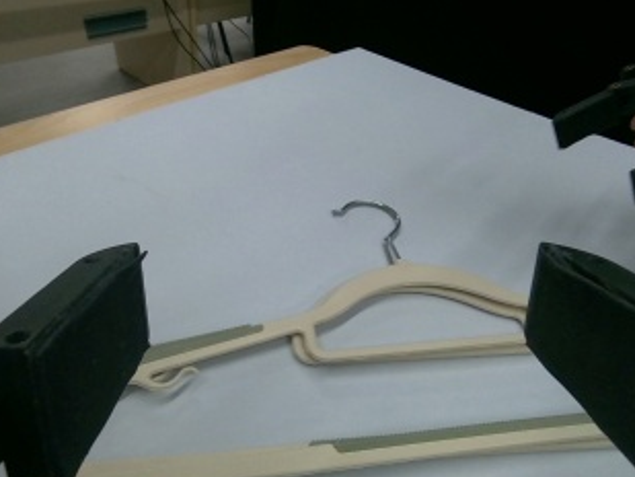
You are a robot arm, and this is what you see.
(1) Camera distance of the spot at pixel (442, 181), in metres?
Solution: 0.416 metres
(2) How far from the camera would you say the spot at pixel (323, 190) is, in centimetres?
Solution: 38.5 centimetres
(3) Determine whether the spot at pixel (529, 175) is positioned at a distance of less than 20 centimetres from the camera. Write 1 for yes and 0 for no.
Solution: 0
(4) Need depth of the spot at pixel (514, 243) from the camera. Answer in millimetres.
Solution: 357 millimetres
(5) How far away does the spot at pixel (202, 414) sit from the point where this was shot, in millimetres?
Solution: 223 millimetres
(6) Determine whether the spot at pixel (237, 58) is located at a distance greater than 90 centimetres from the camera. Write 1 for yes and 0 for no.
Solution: 1
